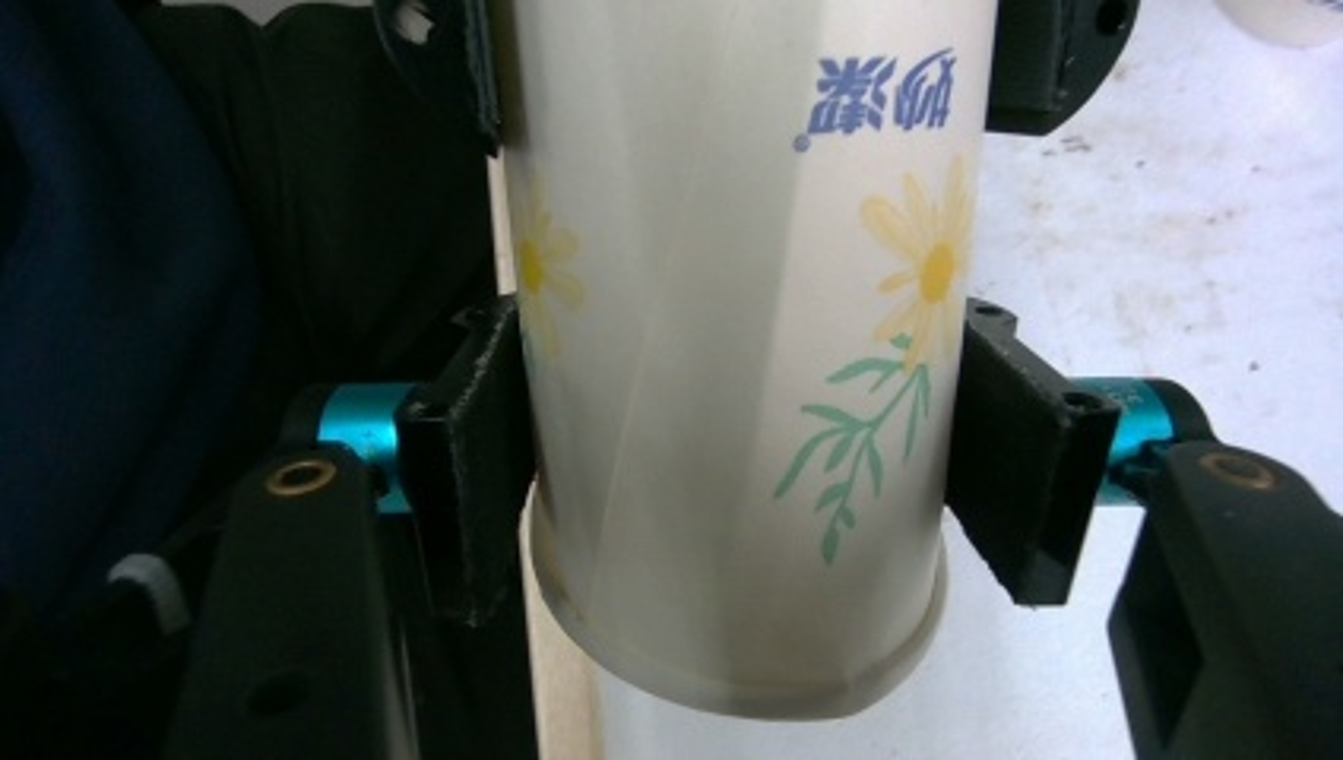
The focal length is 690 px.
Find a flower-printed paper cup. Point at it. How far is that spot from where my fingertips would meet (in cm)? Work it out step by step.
Where the fingertips would meet: at (725, 419), depth ≈ 11.2 cm
Flower-printed paper cup: at (742, 134), depth ≈ 6.9 cm
Forward = object depth - fingertip depth = 6.9 - 11.2 = -4.3 cm
Right of the fingertips ≈ -0.2 cm
Down from the fingertips ≈ -3.1 cm
Straight-line distance = sqrt(forward^2 + right^2 + down^2) = sqrt((-4.3)^2 + (-0.2)^2 + (-3.1)^2) = 5.3 cm
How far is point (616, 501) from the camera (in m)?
0.086
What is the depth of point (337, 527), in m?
0.062
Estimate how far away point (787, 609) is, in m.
0.084
